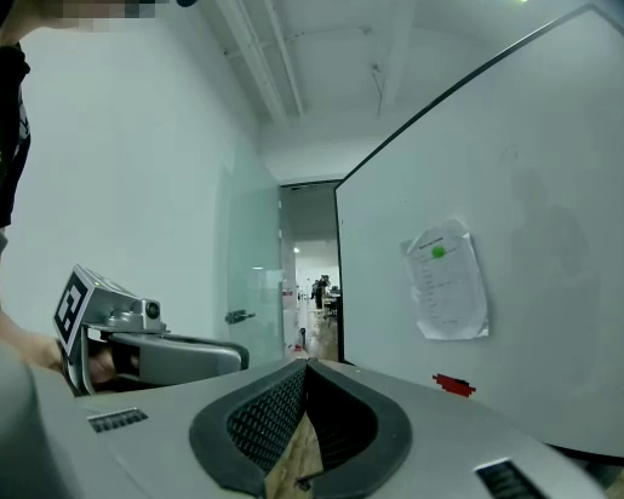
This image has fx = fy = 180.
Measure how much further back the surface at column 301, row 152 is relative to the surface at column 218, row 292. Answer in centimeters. By about 92 cm.
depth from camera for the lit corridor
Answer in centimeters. Around 308 cm.
